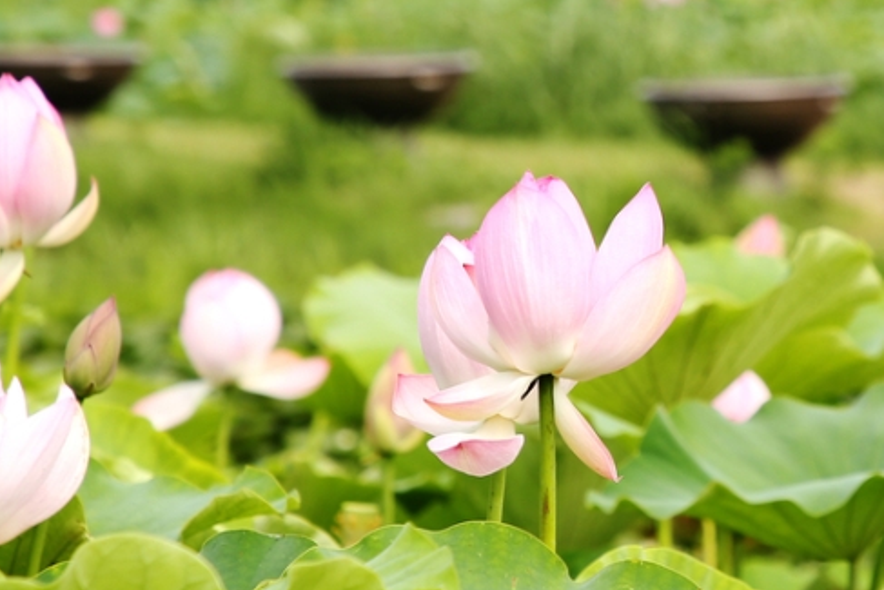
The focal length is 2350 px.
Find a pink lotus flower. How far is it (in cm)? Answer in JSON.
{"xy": [534, 320], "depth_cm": 170.1}
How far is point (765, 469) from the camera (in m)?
2.027
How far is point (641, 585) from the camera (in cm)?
172.0
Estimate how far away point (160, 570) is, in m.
1.593
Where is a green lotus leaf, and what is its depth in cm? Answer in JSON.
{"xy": [705, 583], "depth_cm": 182.2}
